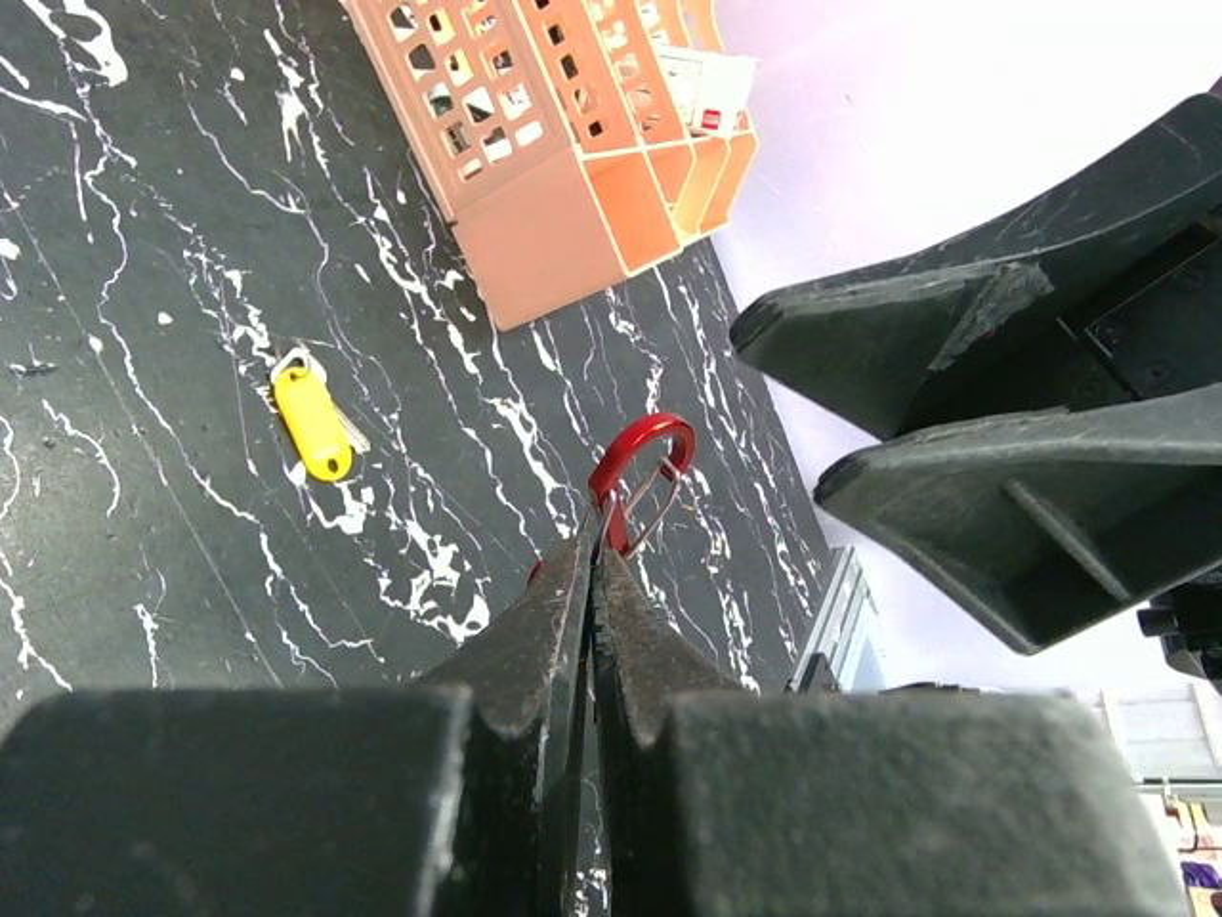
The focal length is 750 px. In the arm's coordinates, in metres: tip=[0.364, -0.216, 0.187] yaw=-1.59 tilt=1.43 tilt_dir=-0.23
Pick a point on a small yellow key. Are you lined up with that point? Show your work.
Small yellow key: pixel (298, 383)
Spot straight below the gripper: (587, 558)
Error right in the image ≈ 0.025 m (measured in the arm's xy plane; from this camera angle, the point appears left of the landing spot)
Error up in the image ≈ 0.112 m
Image right, in the arm's axes = (cos(yaw), sin(yaw)) = (cos(-1.59), sin(-1.59)) = (-0.019, -1.000)
Image up, in the arm's axes = (-sin(yaw), cos(yaw)) = (1.000, -0.019)
Move = error right × image right + error up × image up = 0.025 × (-0.019, -1.000) + 0.112 × (1.000, -0.019) = (0.112, -0.027) m
New position = tip + move = (0.364, -0.216) + (0.112, -0.027) = (0.476, -0.243) m
Length of the move = √(0.112² + (-0.027)²) = 0.115 m
Lined up (within 0.02 m)? 0.115 ≥ 0.02, so no
